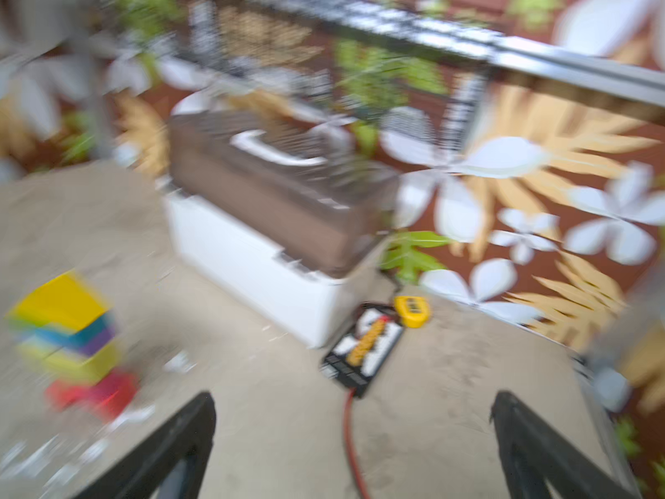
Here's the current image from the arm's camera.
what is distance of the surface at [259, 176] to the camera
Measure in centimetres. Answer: ~32.8 centimeters
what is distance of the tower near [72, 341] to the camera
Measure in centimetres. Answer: ~24.2 centimeters
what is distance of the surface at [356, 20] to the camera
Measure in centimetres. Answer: ~40.7 centimeters
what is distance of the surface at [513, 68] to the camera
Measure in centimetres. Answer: ~36.1 centimeters
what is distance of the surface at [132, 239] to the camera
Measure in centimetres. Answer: ~53.7 centimeters
